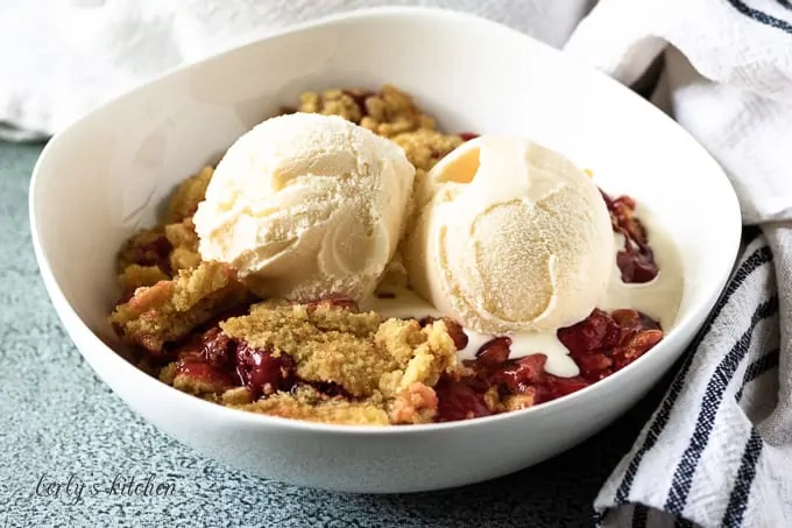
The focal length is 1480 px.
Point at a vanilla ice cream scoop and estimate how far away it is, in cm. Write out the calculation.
Location: (308, 206)
Opposite edges: (196, 230), (410, 185)
Apparent span = √((410 − 196)² + (230 − 185)²) = 219 px
True span ≈ 5.0 cm
Depth = focal length × true span / apparent span = 1480 × 5.0 / 219 = 33.8 cm
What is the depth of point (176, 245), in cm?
35.9
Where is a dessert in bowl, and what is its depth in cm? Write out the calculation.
Location: (380, 248)
Opposite edges: (36, 248), (735, 248)
Apparent span = 735 − 36 = 699 px
True span ≈ 16.1 cm
Depth = focal length × true span / apparent span = 1480 × 16.1 / 699 = 34.1 cm
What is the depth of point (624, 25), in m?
0.394
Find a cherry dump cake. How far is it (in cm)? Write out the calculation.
Location: (366, 273)
Opposite edges: (119, 268), (673, 291)
Apparent span = √((673 − 119)² + (291 − 268)²) = 554 px
True span ≈ 12.6 cm
Depth = focal length × true span / apparent span = 1480 × 12.6 / 554 = 33.7 cm
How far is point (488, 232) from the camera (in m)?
0.337
